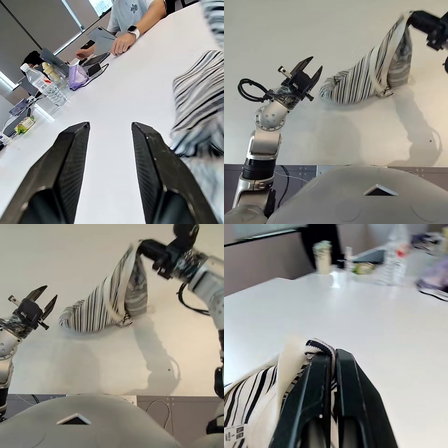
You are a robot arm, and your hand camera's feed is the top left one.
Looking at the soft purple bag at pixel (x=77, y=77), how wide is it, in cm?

Around 9.7 centimeters.

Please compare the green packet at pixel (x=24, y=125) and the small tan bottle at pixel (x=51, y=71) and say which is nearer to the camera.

The green packet.

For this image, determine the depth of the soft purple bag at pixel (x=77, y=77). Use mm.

Around 720 millimeters.

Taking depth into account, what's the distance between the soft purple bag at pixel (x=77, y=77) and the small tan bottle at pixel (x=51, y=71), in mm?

Around 225 millimeters.

